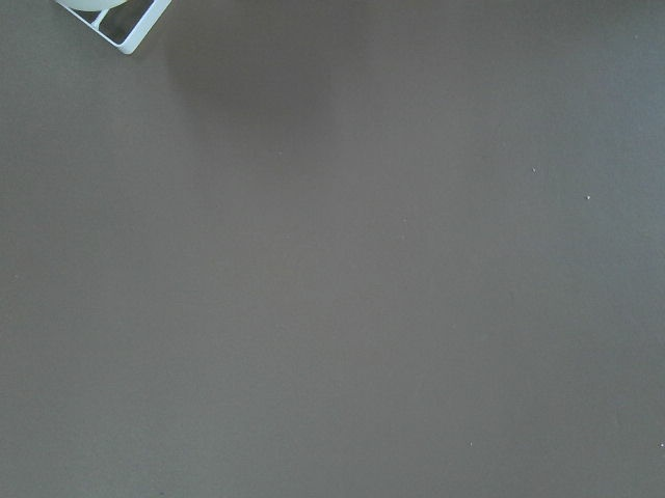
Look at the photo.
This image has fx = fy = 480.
3D dist point <291, 462> to point <391, 374> (cm): 9.4
point <494, 348> → point <592, 414> length (cm): 8.3
sensor-to-point <592, 414> distance (cm): 33.5
